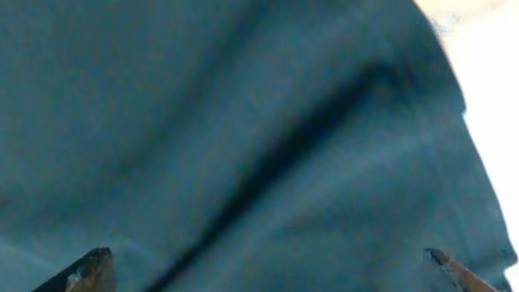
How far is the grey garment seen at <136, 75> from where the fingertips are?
The fingertips are 13.5 centimeters from the grey garment seen at <136, 75>.

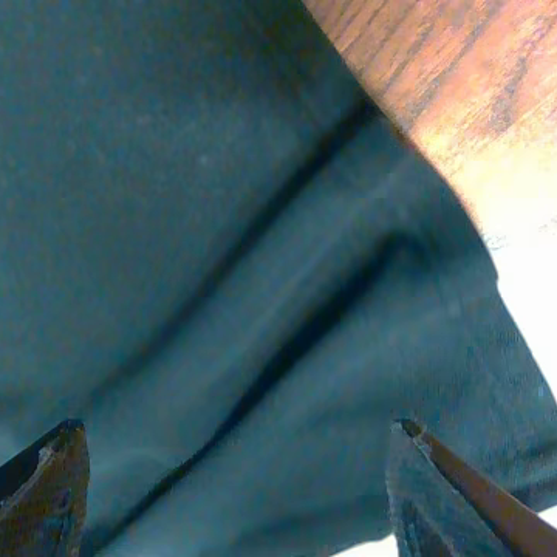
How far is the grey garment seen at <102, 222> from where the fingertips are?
The fingertips are 14.8 centimeters from the grey garment seen at <102, 222>.

